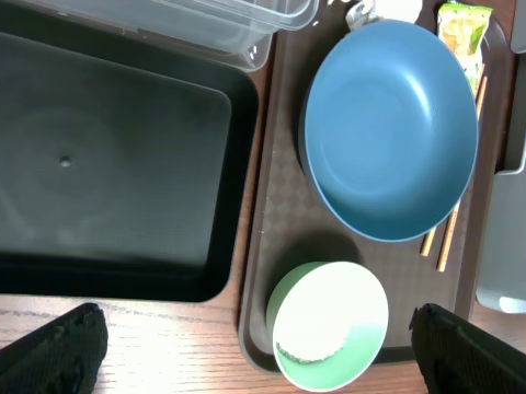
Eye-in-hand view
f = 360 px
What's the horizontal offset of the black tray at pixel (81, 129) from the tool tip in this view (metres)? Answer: left: 0.136 metres
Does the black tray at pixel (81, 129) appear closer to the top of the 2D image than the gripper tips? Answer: yes
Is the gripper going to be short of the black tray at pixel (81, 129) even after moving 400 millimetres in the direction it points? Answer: no
